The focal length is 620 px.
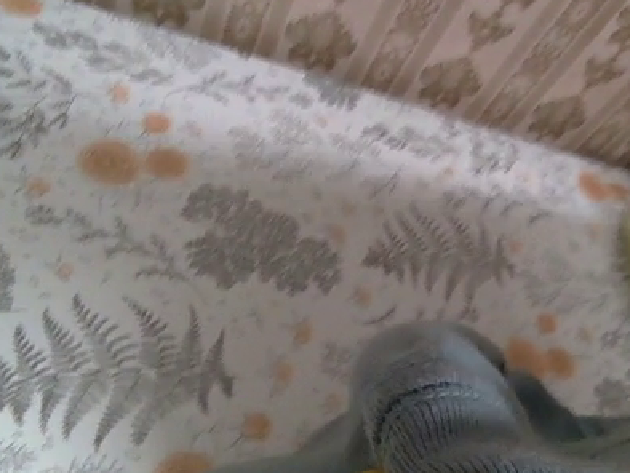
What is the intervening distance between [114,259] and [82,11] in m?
0.233

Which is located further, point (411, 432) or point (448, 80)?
point (448, 80)

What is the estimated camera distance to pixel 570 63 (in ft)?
2.021

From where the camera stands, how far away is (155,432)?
39.1cm

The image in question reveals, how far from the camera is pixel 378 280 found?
50.8 centimetres

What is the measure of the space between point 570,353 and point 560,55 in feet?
0.974

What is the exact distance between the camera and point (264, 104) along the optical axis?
1.856 feet

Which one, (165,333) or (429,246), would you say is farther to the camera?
(429,246)

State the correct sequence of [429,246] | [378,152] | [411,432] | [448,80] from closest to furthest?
[411,432], [429,246], [378,152], [448,80]

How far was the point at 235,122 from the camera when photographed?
54.4 cm

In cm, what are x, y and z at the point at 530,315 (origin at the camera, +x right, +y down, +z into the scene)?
(19.5, 7.2, 54.4)

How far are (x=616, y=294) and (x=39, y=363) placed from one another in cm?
51.4

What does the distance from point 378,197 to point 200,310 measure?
19.5 cm

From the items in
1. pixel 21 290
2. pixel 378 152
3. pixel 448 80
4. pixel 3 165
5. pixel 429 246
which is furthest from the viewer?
pixel 448 80

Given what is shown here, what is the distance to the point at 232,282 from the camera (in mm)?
463

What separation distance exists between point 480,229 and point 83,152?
1.123 feet

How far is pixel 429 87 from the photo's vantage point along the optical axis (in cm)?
64.7

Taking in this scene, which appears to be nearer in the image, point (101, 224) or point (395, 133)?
point (101, 224)

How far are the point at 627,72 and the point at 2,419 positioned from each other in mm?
627

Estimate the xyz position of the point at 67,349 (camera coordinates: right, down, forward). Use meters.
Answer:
(-0.151, 0.070, 0.402)

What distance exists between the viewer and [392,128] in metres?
0.609

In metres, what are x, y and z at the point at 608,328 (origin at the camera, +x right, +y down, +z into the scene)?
(0.284, 0.089, 0.570)

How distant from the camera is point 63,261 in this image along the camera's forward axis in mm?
431
